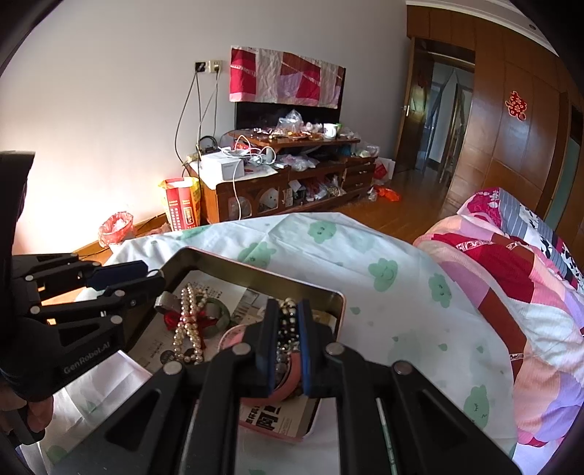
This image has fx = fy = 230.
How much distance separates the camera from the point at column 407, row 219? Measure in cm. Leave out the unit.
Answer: 175.5
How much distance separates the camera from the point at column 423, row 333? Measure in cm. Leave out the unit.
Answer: 22.2
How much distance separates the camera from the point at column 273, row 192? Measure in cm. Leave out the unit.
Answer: 127.5
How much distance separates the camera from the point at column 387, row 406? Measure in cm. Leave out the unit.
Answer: 5.5
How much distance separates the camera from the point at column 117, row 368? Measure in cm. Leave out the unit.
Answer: 15.8
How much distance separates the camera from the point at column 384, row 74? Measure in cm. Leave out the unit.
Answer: 166.6
